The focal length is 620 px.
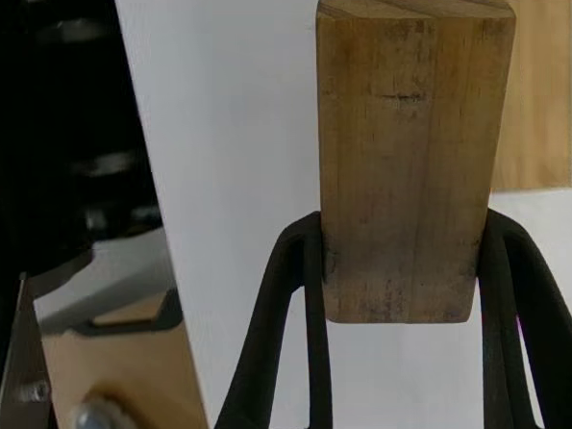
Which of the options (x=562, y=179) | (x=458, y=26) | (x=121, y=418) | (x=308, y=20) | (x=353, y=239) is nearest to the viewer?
(x=458, y=26)

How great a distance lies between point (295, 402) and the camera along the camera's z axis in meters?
0.29

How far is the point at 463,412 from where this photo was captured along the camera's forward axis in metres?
0.28

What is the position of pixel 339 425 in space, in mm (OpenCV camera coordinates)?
(26, 101, 288)

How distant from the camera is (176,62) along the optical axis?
0.27 m

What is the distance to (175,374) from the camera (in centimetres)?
130.9

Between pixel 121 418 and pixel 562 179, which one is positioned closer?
pixel 562 179

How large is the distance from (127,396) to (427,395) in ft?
3.86

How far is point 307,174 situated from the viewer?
0.27 metres

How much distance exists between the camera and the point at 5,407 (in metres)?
0.24

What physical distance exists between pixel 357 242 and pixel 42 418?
0.635ft

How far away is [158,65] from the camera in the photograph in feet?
0.88

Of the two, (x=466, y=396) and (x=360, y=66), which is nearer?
(x=360, y=66)

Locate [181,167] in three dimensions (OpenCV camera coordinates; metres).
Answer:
(-0.044, -0.020, 0.276)

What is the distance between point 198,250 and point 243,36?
0.306ft

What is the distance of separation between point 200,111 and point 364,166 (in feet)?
0.54

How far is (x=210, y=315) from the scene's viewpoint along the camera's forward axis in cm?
28.6

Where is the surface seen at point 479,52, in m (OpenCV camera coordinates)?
(0.033, -0.027, 0.104)

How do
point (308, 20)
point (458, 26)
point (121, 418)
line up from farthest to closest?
point (121, 418)
point (308, 20)
point (458, 26)

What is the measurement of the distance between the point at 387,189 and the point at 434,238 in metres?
0.01

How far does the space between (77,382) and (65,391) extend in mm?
36

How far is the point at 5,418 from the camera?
0.776 ft

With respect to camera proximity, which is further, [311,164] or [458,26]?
[311,164]
